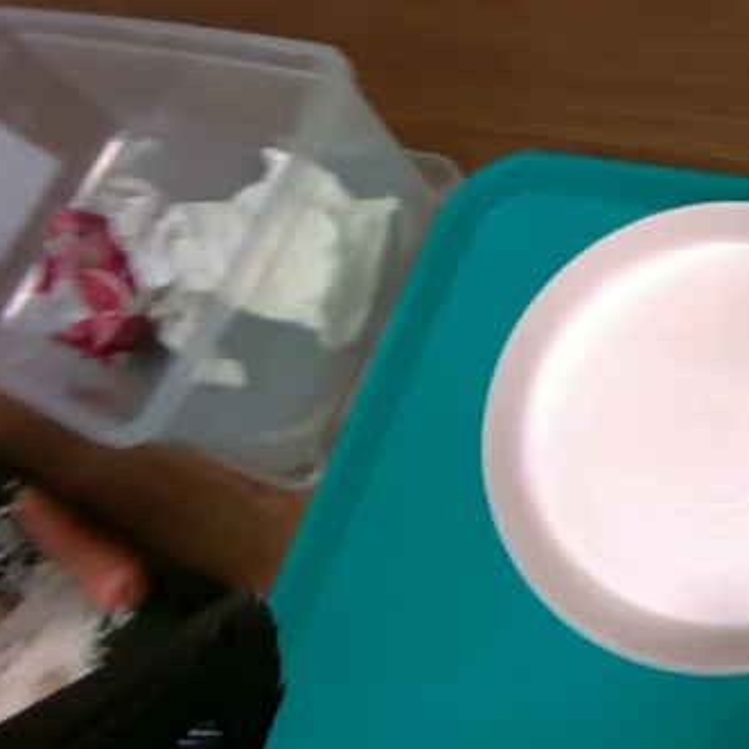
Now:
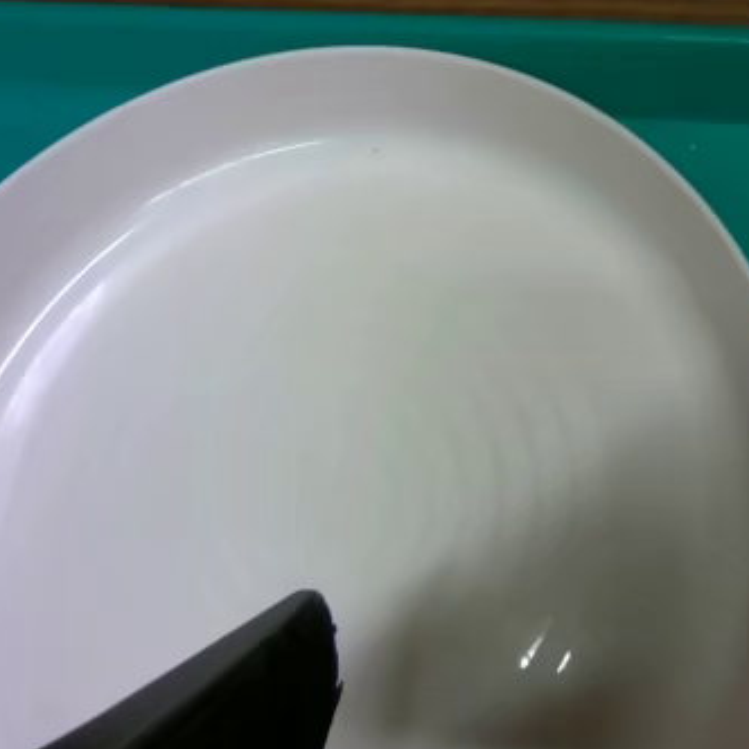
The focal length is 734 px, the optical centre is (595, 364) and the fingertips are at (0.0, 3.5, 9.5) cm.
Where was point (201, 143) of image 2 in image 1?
[667, 242]
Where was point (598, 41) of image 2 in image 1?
out of view
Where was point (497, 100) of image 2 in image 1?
out of view
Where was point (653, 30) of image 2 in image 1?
out of view
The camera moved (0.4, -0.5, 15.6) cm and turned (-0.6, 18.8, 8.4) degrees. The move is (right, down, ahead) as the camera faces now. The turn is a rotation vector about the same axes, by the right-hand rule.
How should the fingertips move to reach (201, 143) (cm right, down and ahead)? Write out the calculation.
Match in image 1: (667, 242)
Lens distortion: small
Without the rotation = (667, 242) rotated by (0.6, -18.8, -8.4) degrees = (404, 239)
Shift in x = 404 - 201 = 203 px
Pixels from centre = 404 - 595 = -191 px
Depth = (focal length × move right - pixels from centre × move ahead) / shift = (734 × 0.4 - (-191) × 15.6) / 203 = (293.6 - (-2979.6)) / 203 = 3273.2 / 203 = 16.1 cm
Right of the camera = (x - centre x) × depth / focal length = (201 - 595) × 16.1 / 734 = -8.6 cm
Down from the camera = (y - centre y) × depth / focal length = (143 - 364) × 16.1 / 734 = -4.8 cm
From the fingertips = (right, down, depth) - fingertips = (-8.6, -4.8, 16.1) - (0.0, 3.5, 9.5) = (-8.6, -8.3, 6.6) cm
If I closed now, would that point be between the fingertips? no
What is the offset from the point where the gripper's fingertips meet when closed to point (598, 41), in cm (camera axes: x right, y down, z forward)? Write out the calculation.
Match in image 1: out of view, so can't triangulate
Estimated depth ≈ 16.3 cm
Right of the camera = (x - centre x) × depth / focal length = (598 - 595) × 16.3 / 734 = 0.1 cm
Down from the camera = (y - centre y) × depth / focal length = (41 - 364) × 16.3 / 734 = -7.2 cm
From the fingertips = (right, down, depth) - fingertips = (0.1, -7.2, 16.3) - (0.0, 3.5, 9.5) = (0.1, -10.7, 6.8) cm
If I closed now, would that point be between the fingertips? no
